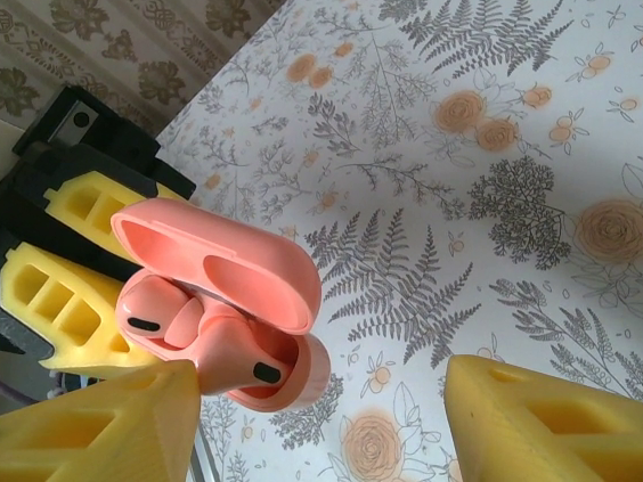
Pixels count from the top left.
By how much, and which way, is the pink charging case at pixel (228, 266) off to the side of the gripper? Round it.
2 cm left
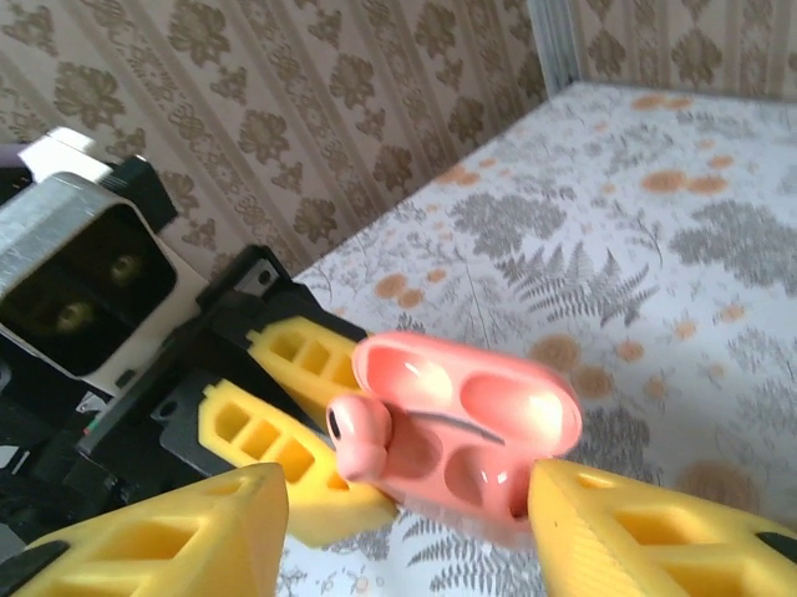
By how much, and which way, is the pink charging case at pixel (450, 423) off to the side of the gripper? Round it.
1 cm right
